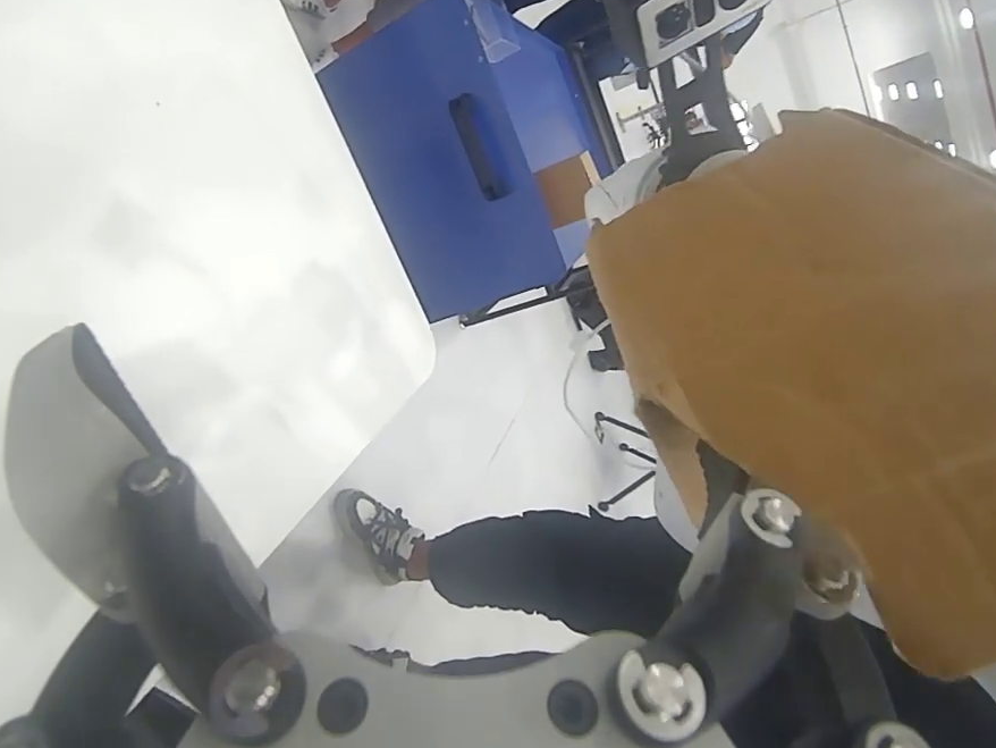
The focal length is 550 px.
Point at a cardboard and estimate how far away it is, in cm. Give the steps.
Location: (562, 182)
Edges: (561, 161), (581, 218)
Apparent span = √((581 - 561)² + (218 - 161)²) = 60 px
Actual span ≈ 8.2 cm
Depth = focal length × actual span / apparent span = 550 × 8.2 / 60 = 75.2 cm
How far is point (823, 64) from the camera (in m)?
5.65
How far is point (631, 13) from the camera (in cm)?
22.6
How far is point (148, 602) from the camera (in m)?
0.06
